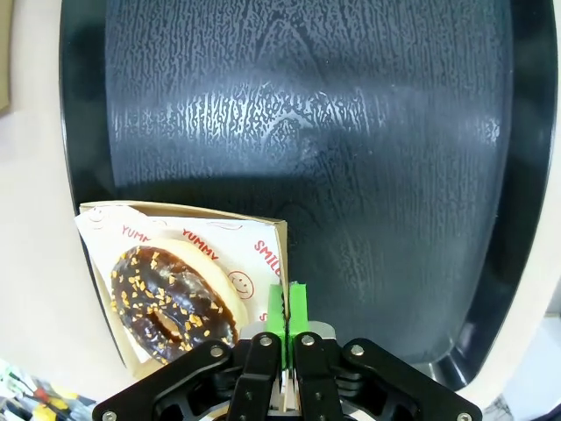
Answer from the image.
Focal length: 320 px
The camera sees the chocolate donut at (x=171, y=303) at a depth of 0.140 m.
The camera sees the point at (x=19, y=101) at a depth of 0.169 m.
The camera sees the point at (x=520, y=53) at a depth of 0.135 m.
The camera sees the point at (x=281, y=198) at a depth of 0.181 m.
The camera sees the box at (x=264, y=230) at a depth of 0.141 m.
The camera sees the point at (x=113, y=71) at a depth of 0.158 m.
